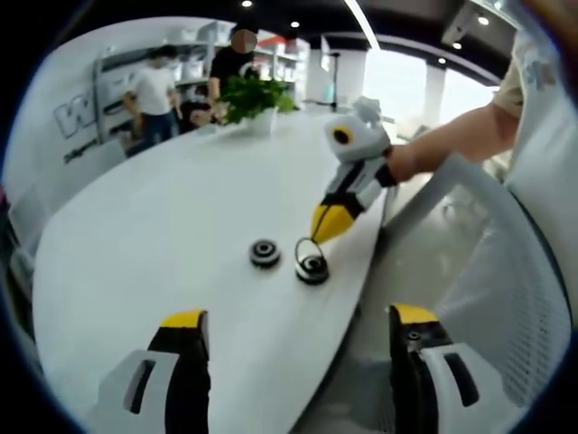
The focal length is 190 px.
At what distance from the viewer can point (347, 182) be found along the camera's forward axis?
246 mm

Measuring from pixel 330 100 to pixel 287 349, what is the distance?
2.123 m

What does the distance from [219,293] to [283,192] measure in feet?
0.840

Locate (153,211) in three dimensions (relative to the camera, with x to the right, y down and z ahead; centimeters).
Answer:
(-32.9, -2.8, 35.7)

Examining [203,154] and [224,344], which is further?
[203,154]

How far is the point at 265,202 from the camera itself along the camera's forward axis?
14.76 inches

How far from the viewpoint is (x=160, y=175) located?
512 mm

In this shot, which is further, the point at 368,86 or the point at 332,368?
the point at 368,86

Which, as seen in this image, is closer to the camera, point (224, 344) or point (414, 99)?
point (224, 344)

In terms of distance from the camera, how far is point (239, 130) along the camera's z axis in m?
0.932

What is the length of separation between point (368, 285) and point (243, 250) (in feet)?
0.621

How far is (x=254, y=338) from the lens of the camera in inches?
7.00

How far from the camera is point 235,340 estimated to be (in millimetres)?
174

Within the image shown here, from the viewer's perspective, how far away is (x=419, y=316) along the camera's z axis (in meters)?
0.081

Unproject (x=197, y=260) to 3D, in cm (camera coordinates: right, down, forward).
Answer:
(-14.6, 5.6, 25.8)

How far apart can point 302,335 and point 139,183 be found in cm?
65.7

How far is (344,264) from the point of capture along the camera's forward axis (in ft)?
0.854

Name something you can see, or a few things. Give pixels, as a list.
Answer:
- ring (305, 246)
